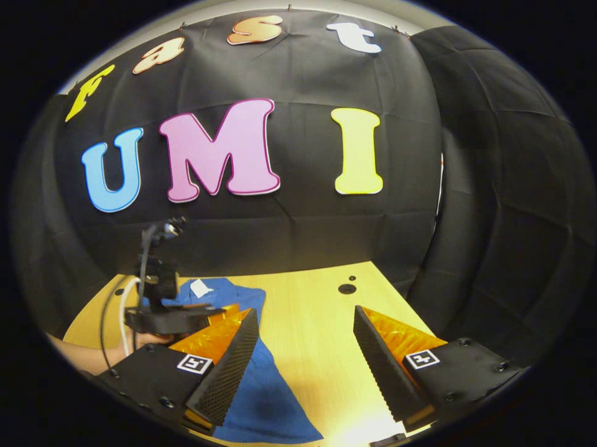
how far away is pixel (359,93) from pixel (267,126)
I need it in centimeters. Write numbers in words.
Thirty-two centimetres.

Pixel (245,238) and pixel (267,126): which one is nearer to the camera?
Pixel (267,126).

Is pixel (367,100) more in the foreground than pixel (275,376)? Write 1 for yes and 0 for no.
0

